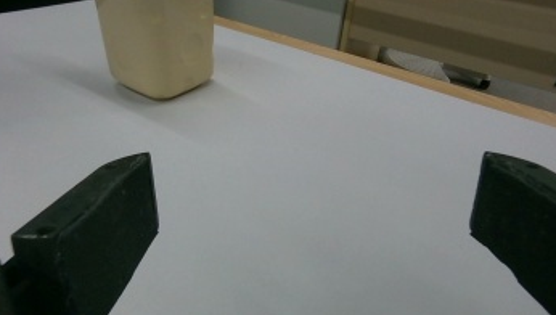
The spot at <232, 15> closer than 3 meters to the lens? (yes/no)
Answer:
yes
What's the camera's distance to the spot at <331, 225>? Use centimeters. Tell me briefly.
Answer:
In camera coordinates, the spot at <331, 225> has a depth of 21.8 centimeters.
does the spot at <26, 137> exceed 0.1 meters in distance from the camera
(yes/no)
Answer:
yes
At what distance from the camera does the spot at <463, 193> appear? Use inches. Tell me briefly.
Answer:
The spot at <463, 193> has a depth from the camera of 9.9 inches.
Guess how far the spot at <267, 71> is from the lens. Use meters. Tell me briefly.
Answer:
From the viewpoint of this photo, the spot at <267, 71> is 0.401 meters away.
